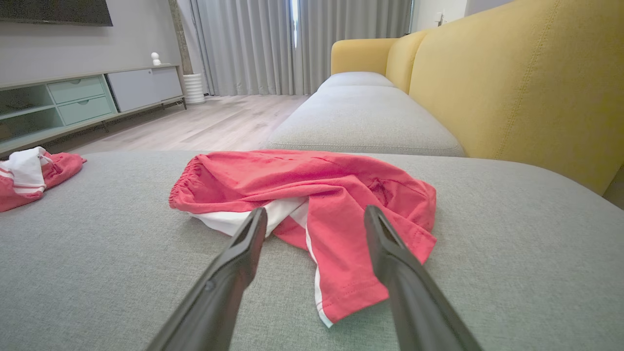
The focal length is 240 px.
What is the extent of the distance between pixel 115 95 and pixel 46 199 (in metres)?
2.238

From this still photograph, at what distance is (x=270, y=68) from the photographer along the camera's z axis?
11.475 feet

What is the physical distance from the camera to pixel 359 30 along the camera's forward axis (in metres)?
3.114

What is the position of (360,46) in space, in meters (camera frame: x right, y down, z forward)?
(0.498, -1.542, 2.463)

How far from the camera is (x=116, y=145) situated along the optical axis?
178.1 cm

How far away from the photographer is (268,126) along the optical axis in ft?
6.827

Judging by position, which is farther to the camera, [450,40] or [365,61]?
[365,61]

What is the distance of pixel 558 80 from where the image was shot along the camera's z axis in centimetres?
44.6

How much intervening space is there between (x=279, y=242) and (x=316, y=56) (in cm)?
367.7

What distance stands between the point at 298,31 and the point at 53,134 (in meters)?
2.919

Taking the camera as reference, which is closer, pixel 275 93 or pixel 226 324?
pixel 226 324

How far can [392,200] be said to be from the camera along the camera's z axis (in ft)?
0.806

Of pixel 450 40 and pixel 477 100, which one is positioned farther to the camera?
pixel 450 40

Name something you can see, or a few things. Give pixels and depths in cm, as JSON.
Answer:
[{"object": "shorts", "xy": [317, 194], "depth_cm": 21.8}]

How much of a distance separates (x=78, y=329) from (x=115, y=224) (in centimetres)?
13.2

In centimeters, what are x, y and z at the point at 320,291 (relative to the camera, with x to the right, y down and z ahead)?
(0.7, 7.7, 19.2)

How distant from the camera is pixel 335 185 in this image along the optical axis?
0.682ft

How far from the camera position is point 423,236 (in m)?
0.215
